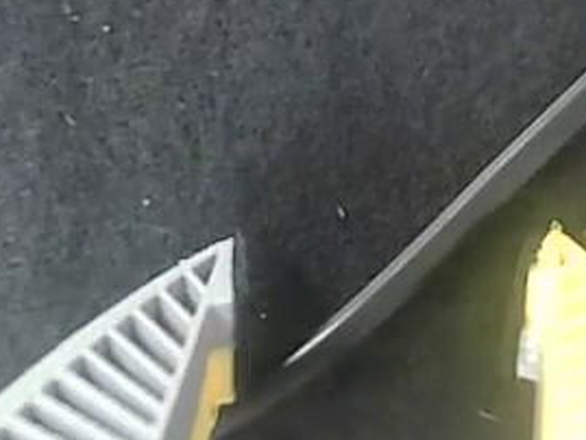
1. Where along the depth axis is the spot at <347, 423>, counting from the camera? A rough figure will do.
About 13cm
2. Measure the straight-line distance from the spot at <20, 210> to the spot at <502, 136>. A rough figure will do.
About 6cm
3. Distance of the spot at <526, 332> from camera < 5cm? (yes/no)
No
